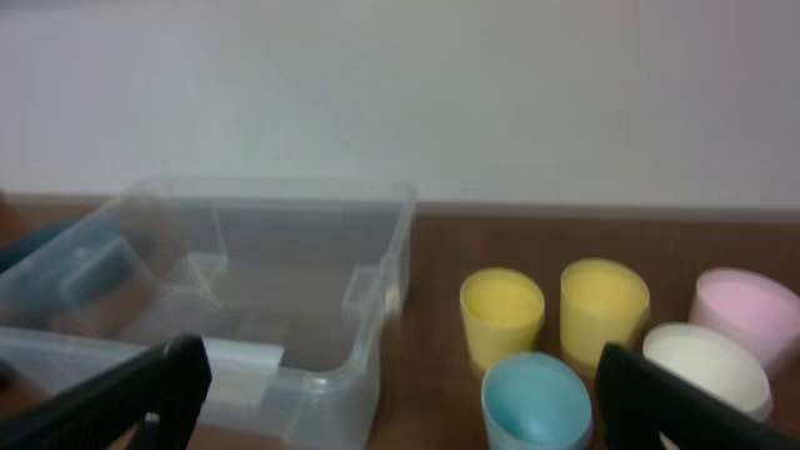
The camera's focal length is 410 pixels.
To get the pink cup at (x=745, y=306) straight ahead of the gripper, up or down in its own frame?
To aim directly at the pink cup at (x=745, y=306), the end effector must shift, in its own frame, down.
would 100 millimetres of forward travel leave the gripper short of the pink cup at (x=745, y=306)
Yes
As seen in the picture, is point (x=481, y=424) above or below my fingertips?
In the picture, point (x=481, y=424) is below the fingertips.
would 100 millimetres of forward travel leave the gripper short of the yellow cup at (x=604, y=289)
Yes
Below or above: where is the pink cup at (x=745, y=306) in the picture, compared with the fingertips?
In the picture, the pink cup at (x=745, y=306) is above the fingertips.
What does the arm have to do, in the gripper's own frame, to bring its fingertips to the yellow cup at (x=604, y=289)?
It's 0.20 metres right, 0.15 metres down and 0.27 metres forward.
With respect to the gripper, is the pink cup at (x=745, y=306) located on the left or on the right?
The pink cup at (x=745, y=306)? right.
